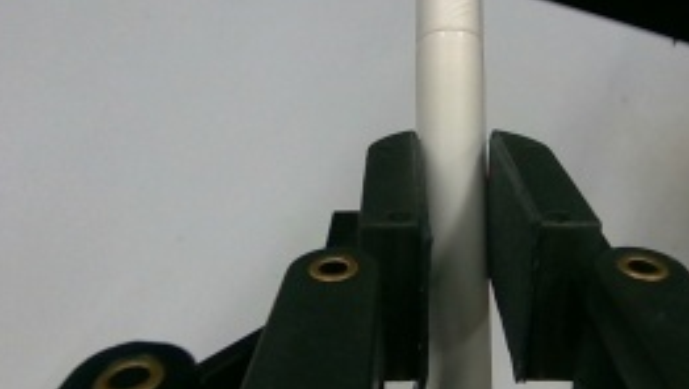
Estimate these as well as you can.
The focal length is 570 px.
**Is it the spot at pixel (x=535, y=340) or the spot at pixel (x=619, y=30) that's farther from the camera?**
the spot at pixel (x=619, y=30)

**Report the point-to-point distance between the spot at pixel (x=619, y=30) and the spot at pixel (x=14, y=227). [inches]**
13.1 inches

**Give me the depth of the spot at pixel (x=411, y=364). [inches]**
3.1 inches

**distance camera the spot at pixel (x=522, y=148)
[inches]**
3.6 inches

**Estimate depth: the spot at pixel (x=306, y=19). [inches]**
13.7 inches

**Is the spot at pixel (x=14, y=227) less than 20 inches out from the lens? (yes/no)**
yes

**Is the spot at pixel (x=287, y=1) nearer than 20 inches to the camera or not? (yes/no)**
yes

